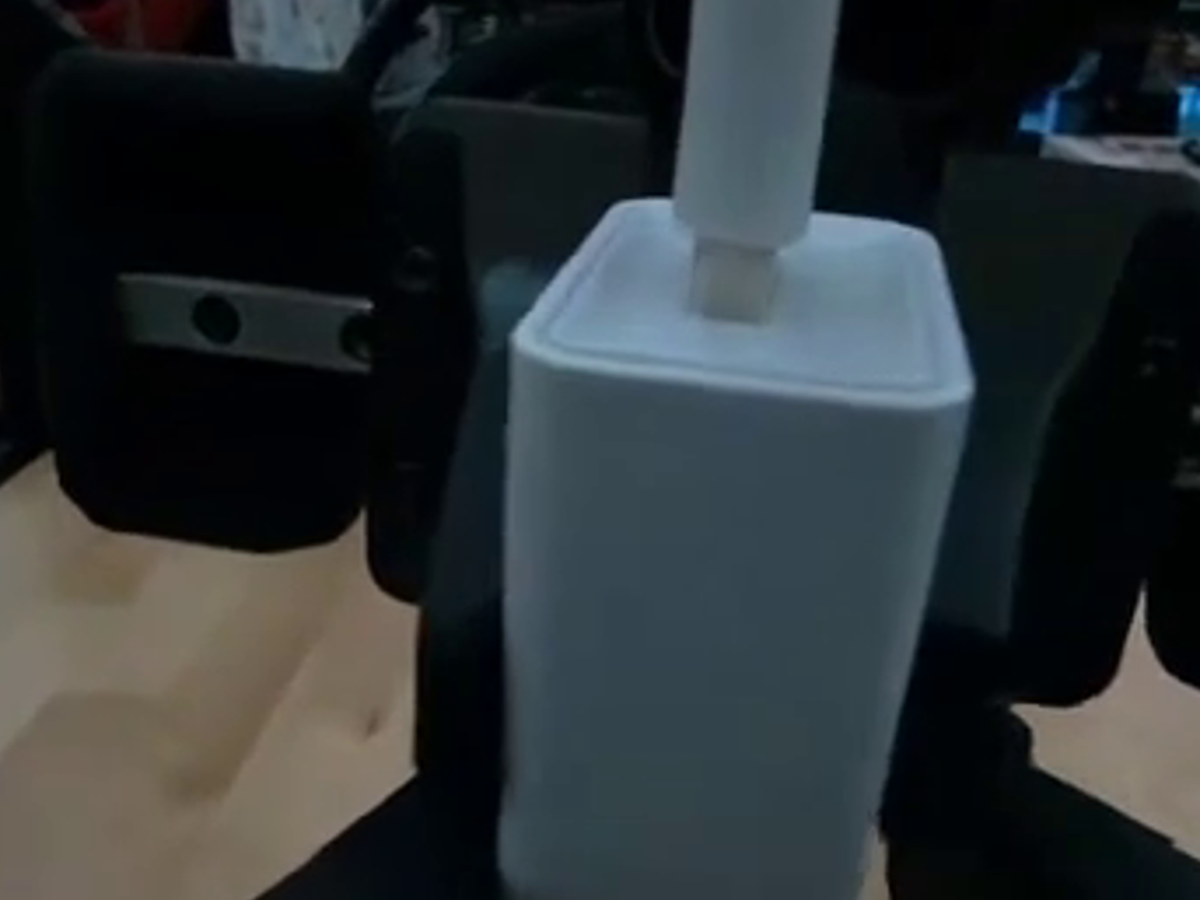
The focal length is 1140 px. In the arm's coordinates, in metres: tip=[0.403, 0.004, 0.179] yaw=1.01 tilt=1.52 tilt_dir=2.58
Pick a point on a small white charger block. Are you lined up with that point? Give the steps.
Small white charger block: pixel (736, 450)
Spot straight below the gripper: below the image
Offset right in the image ≈ -0.003 m
Offset up in the image ≈ -0.030 m, ignoring height (the point only appears above the landing spot because of the viewpoint)
Image right, in the arm's axes = (cos(yaw), sin(yaw)) = (cos(1.01), sin(1.01)) = (0.532, 0.847)
Image up, in the arm's axes = (-sin(yaw), cos(yaw)) = (-0.847, 0.532)
Move = offset right × image right + offset up × image up = -0.003 × (0.532, 0.847) + (-0.030) × (-0.847, 0.532) = (0.024, -0.019) m
Target = tip + move = (0.403, 0.004) + (0.024, -0.019) = (0.427, -0.015) m
Length of the move = √(0.024² + (-0.019)²) = 0.031 m
Lined up (within 0.02 m)? 0.031 ≥ 0.02, so no
